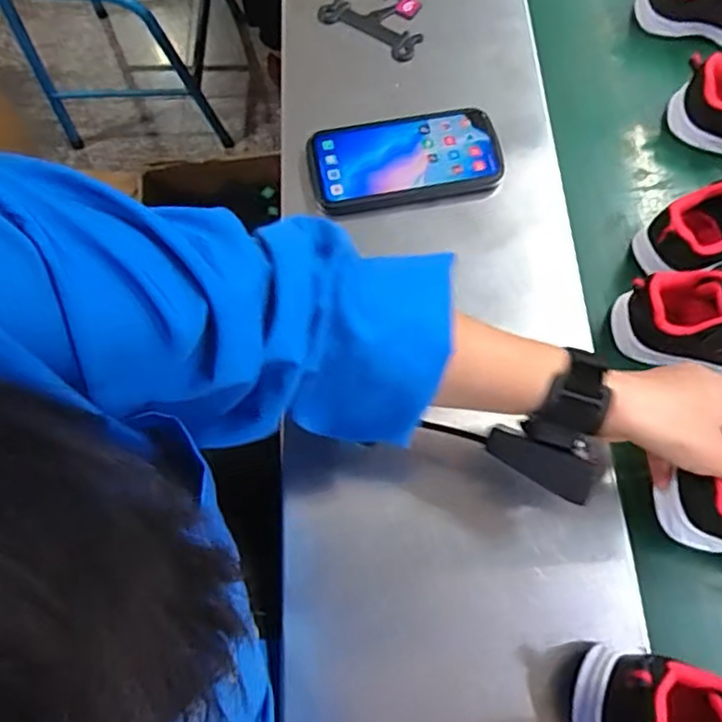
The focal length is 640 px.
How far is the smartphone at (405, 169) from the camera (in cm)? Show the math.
Opposite edges: (310, 178), (500, 147)
Actual size parallel to the image plane ≈ 16.9 cm
Size in pixels = √((500 − 310)² + (178 − 147)²) = 193 px
Distance = focal length × actual size / size in pixels = 640 × 16.9 / 193 = 56.0 cm
